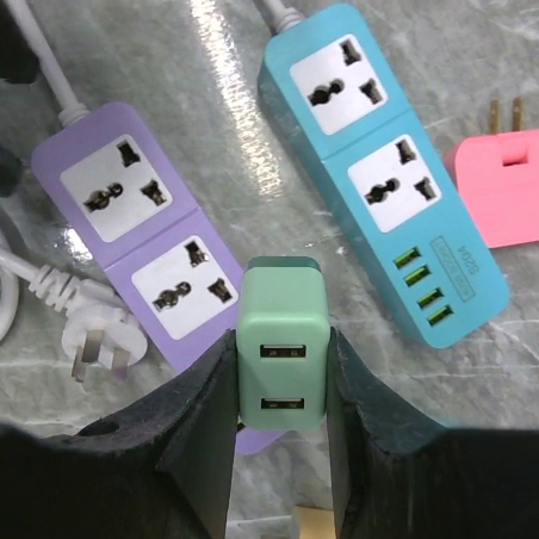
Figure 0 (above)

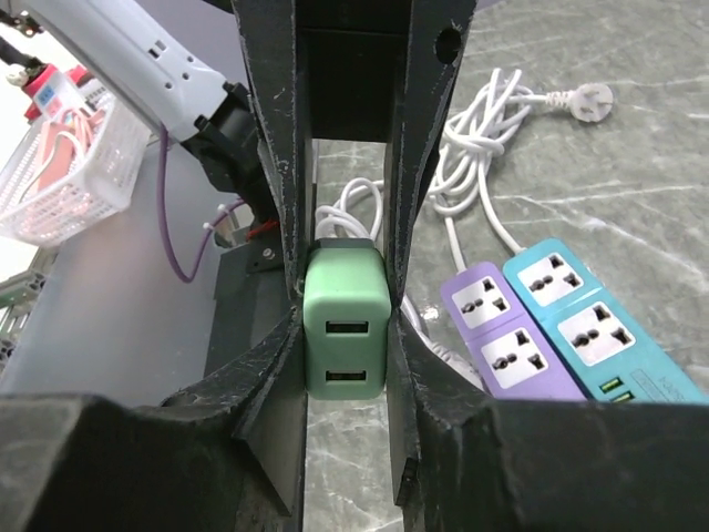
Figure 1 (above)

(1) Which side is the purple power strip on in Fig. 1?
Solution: right
